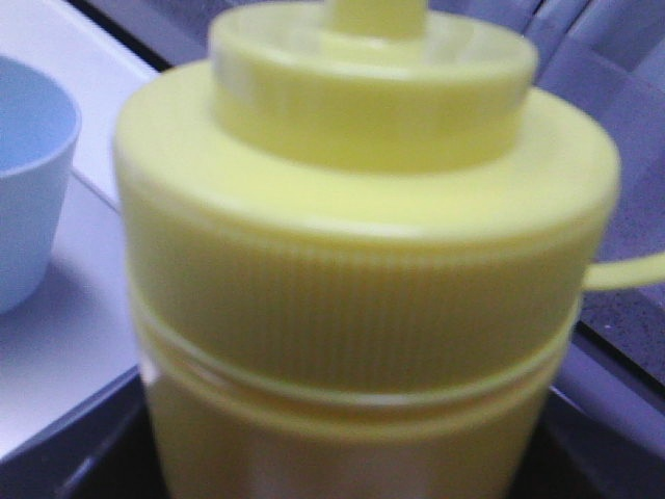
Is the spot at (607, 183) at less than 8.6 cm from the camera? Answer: yes
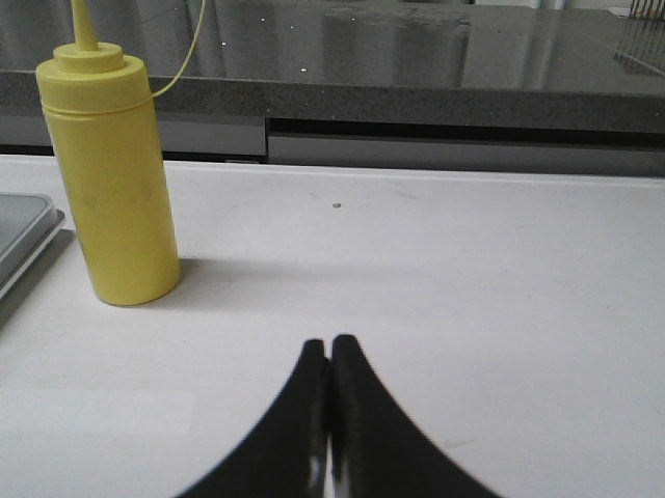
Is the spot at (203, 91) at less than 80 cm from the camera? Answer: yes
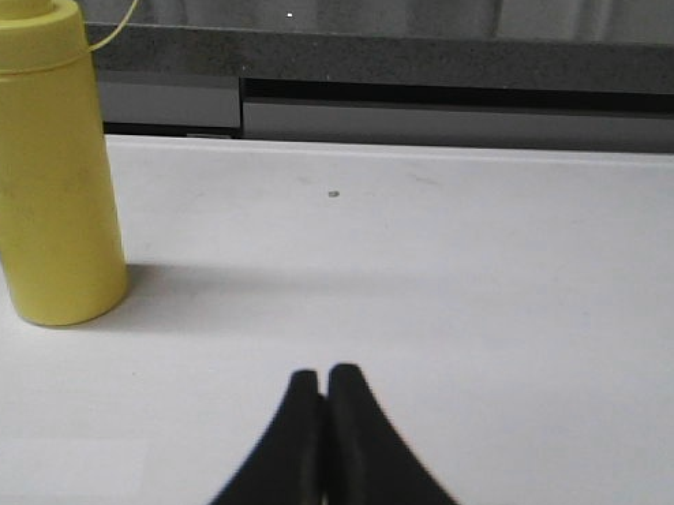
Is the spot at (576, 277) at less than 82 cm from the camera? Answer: yes
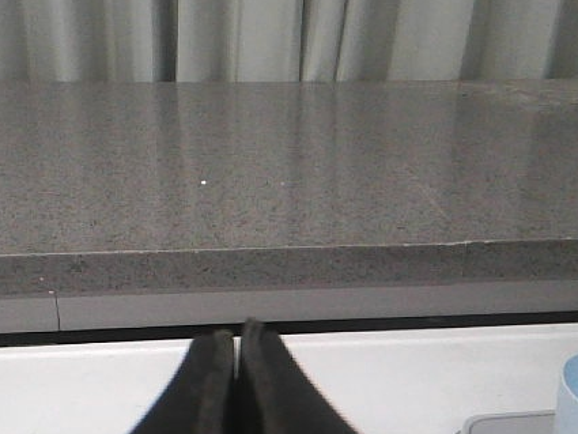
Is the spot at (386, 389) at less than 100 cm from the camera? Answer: yes
